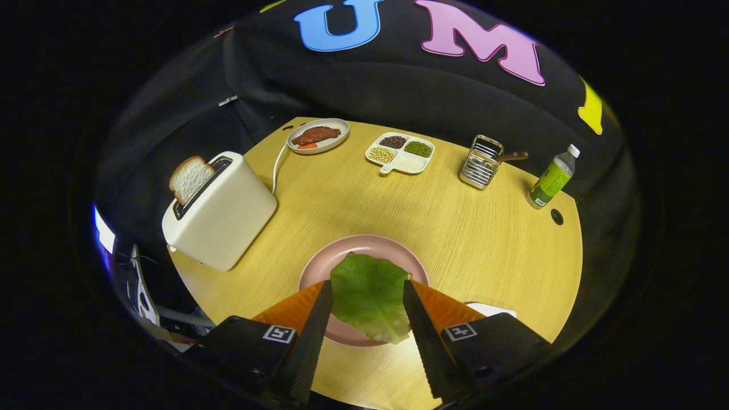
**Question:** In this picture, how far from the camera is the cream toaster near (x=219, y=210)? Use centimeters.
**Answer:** 25.0

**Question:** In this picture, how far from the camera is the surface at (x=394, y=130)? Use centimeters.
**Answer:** 55.7

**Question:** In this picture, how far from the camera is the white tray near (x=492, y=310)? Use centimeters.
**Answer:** 21.8

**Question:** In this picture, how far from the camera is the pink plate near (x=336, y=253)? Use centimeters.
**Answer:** 29.6

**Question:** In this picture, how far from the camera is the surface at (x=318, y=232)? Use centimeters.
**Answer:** 35.4

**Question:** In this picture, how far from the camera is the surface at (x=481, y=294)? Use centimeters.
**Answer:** 24.9

